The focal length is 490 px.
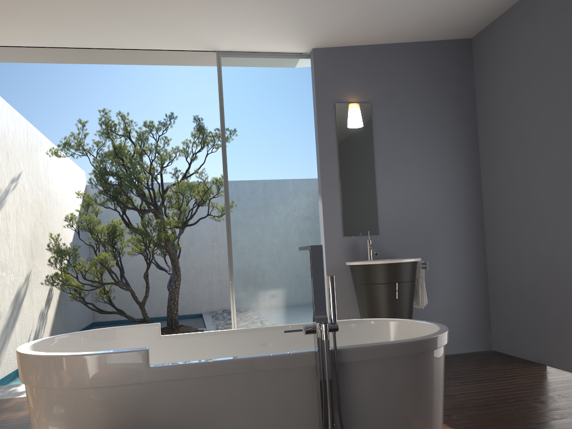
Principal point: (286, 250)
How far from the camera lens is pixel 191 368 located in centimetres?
200

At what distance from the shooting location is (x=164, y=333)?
715 centimetres

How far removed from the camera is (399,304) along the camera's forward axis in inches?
160

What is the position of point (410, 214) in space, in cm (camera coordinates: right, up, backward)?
(121, 35, -481)

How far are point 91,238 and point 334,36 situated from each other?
7158 mm

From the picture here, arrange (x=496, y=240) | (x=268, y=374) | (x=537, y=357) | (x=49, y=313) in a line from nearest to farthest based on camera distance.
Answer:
(x=268, y=374)
(x=537, y=357)
(x=496, y=240)
(x=49, y=313)

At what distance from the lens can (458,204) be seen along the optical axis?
491 centimetres

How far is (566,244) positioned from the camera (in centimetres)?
391

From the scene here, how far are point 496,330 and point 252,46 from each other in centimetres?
358

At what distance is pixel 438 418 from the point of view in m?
2.37

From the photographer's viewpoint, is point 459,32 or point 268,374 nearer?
point 268,374

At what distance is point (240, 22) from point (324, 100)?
3.48 ft

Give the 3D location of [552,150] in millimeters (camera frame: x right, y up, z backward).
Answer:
(2154, 806, -3990)

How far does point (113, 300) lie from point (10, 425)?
22.0ft

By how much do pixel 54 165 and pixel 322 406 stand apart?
272 inches

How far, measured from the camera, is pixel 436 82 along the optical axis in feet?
16.1

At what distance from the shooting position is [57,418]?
199cm

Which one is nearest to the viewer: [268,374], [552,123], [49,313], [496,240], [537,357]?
[268,374]

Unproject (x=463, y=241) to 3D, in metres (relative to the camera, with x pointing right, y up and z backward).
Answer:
(1.76, 0.09, -4.91)

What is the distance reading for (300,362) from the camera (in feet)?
6.85

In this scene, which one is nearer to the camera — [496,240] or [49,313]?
[496,240]

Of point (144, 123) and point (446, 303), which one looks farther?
point (144, 123)

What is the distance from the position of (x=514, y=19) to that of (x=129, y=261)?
8016 mm
